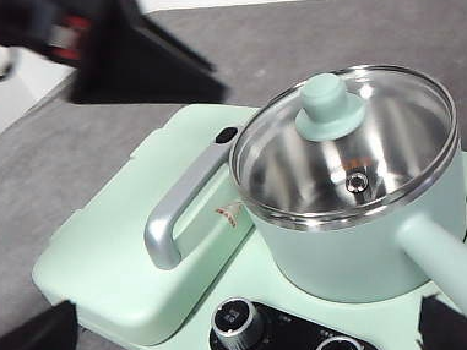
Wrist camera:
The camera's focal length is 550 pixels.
Turning the camera which way, right or left, would succeed in moving the lid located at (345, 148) toward the centre of the frame?

right

To bring the lid to the middle of the view, should the image content be dragged right or left?

left

